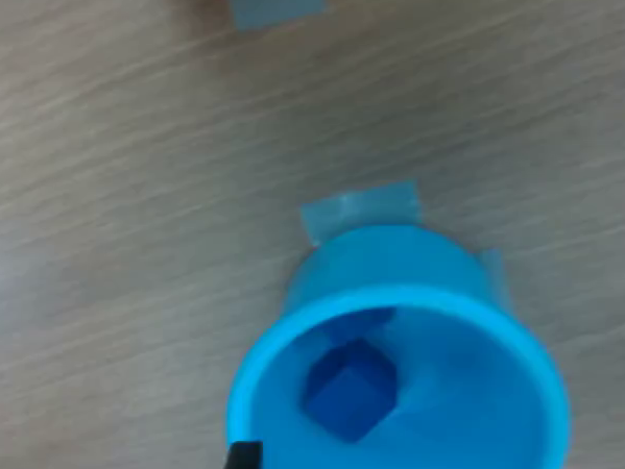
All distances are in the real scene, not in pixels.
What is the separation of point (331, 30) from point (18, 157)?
128 millimetres

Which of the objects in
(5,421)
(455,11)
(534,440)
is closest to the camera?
(534,440)

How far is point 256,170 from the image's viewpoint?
239 mm

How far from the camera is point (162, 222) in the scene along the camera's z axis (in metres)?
0.250

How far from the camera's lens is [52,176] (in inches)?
9.71

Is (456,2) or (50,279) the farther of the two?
(50,279)

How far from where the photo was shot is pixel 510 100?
8.78 inches

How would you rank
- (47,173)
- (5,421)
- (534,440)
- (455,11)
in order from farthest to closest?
(5,421) → (47,173) → (455,11) → (534,440)

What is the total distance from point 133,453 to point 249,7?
0.201m

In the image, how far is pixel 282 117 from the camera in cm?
23.1

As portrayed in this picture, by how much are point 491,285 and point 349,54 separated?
102 mm

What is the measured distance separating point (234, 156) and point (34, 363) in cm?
13.1

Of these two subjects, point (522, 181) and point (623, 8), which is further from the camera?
point (522, 181)

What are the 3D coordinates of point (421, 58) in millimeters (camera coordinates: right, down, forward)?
(37, -60, 220)

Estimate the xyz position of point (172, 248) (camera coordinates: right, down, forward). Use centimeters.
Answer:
(-5.6, 0.6, 25.4)

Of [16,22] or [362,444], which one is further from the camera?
[362,444]

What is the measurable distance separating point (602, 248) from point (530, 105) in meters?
0.062

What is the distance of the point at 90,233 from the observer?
0.254 meters

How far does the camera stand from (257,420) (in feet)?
0.660

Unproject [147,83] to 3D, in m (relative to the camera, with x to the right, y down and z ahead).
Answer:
(-0.059, -0.054, 0.231)

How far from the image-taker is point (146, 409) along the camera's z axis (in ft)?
0.928

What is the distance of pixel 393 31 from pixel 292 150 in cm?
5.4

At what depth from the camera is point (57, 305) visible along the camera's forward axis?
0.267 metres
